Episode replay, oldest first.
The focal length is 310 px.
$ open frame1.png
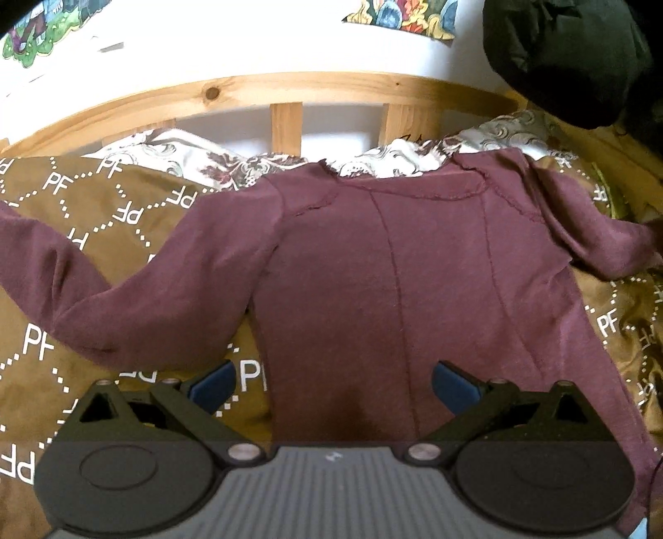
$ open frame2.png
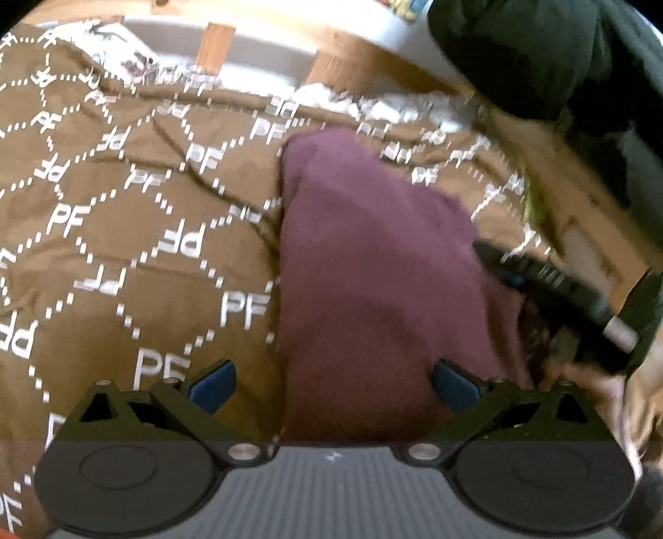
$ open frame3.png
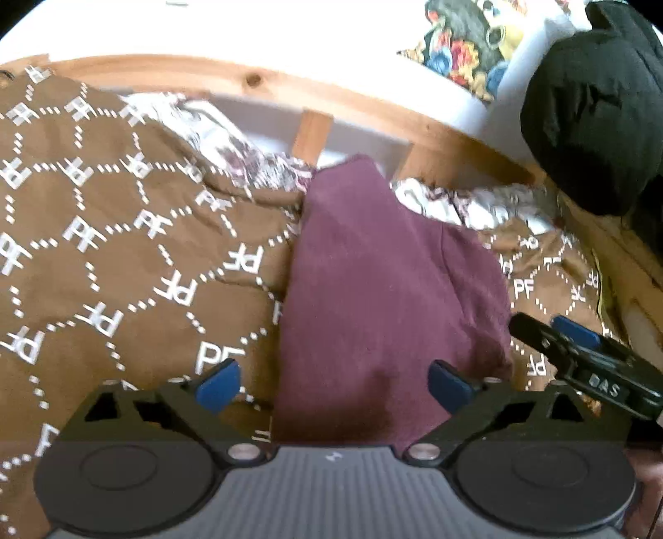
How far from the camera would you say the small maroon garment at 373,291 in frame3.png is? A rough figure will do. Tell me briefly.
Roughly 8 inches from the viewpoint.
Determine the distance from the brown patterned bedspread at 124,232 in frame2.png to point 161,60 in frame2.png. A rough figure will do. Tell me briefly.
About 14 inches, straight-line.
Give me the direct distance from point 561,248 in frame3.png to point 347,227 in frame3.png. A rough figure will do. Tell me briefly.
About 14 inches apart.
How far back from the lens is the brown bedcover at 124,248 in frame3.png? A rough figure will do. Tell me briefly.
Depth: 9 inches.
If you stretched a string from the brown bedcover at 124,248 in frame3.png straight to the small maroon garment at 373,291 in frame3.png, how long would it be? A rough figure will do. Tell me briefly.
~8 inches
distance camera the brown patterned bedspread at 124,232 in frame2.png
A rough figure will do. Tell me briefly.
7 inches.
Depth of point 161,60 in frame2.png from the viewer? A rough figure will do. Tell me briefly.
Looks like 12 inches.
